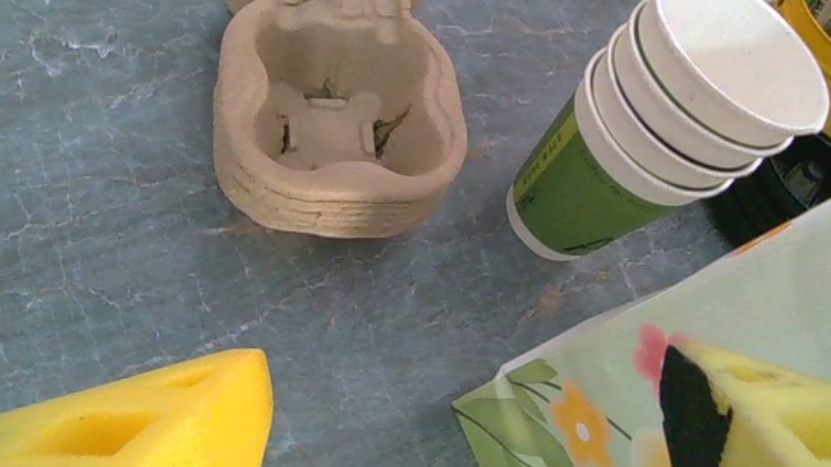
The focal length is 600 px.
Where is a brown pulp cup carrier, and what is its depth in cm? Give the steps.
Pixel: (338, 131)
Opposite edges: (219, 67), (453, 77)
Apparent size = √((453 − 219)² + (77 − 67)²) = 234 px
Physical size ≈ 10.4 cm
Depth = focal length × physical size / apparent size = 600 × 10.4 / 234 = 26.7 cm
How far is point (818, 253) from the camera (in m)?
0.121
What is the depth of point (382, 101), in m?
0.306
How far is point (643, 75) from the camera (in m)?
0.241
